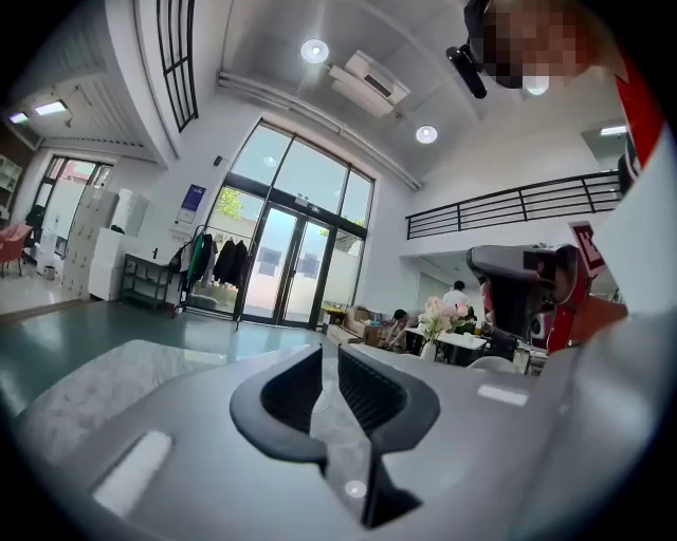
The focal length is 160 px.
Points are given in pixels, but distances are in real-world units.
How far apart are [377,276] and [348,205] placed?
6.483 feet

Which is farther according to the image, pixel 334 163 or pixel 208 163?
pixel 334 163

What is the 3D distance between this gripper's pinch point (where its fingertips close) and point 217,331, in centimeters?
263.9

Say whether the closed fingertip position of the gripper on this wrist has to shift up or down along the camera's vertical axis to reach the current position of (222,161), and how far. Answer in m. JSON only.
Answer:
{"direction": "up", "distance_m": 1.971}

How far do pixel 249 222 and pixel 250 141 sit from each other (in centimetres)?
189.9

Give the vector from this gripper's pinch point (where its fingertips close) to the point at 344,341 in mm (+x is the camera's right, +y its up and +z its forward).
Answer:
(159, -1331, 2713)

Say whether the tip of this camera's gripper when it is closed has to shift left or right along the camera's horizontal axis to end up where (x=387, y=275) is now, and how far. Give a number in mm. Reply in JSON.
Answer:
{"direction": "right", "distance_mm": 1413}

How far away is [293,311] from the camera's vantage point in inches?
129.09

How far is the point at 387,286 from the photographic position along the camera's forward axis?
4204 mm

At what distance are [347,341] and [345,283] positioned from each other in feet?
4.912

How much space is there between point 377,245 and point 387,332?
213.3cm

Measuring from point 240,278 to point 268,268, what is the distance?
73.6 cm

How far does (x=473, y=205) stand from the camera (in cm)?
298.7

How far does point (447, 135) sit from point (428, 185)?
64.57 inches

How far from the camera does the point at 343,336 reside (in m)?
2.881

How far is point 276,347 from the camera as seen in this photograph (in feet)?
6.839

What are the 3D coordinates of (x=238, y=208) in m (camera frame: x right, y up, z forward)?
(-1.831, 1.127, 2.652)

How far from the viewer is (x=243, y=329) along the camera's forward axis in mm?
2364

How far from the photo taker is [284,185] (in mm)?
3104

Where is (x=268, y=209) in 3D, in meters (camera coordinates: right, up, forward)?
(-1.343, 1.170, 2.952)

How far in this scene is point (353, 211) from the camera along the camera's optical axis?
13.259 ft

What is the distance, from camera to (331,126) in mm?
3067

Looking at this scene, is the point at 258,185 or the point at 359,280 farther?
the point at 359,280

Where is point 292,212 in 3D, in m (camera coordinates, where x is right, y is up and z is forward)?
(-0.915, 1.181, 3.244)
